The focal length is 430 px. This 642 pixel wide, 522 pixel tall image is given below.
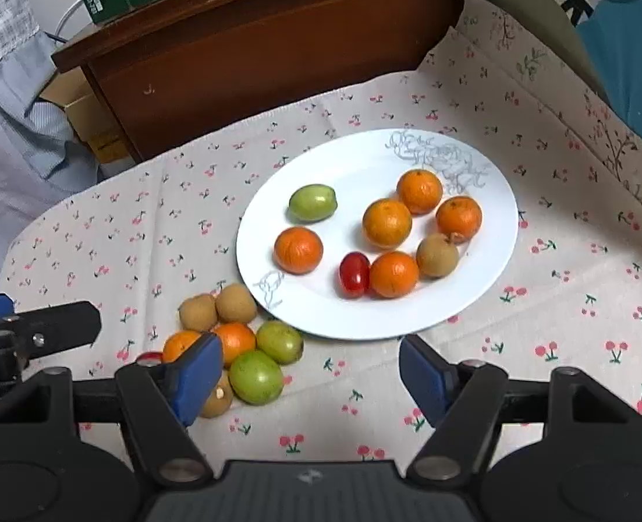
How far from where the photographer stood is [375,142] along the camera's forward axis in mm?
366

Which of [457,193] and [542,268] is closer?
[542,268]

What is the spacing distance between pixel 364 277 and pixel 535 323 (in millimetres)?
110

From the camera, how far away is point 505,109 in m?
0.347

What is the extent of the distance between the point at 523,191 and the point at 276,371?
0.223 m

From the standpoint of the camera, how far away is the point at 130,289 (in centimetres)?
34.1

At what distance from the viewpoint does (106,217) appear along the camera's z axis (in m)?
0.421

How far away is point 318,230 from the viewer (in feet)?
1.066

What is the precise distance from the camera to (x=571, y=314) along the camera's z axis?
228 mm

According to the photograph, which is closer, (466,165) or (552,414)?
(552,414)

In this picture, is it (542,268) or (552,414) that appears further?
(542,268)

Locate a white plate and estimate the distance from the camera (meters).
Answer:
[470, 271], 0.259 meters

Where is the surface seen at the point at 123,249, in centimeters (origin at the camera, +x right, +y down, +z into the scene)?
(-18.6, -1.0, 37.9)

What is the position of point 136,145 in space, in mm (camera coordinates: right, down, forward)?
(-241, -149, 516)

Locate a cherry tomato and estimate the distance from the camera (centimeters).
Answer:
[354,275], 27.0 centimeters

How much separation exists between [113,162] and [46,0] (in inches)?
16.83

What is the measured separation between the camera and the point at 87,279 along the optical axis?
0.366 metres

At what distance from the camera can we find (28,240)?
43.8cm

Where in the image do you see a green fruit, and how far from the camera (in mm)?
(311,203), 318 mm

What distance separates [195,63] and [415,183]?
30.3cm
